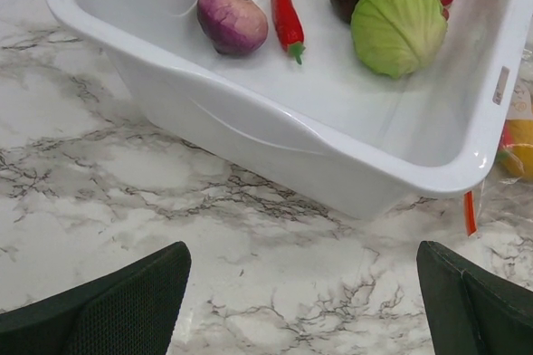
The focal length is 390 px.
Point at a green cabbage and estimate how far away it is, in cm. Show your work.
Pixel: (396, 20)
Edges: (351, 28), (446, 28)
Size in the image = 446 - 351 = 95 px
True size ≈ 9.7 cm
Depth = focal length × true size / size in the image = 390 × 9.7 / 95 = 39.8 cm
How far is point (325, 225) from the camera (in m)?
0.375
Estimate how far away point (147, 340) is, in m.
0.113
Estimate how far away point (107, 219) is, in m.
0.343
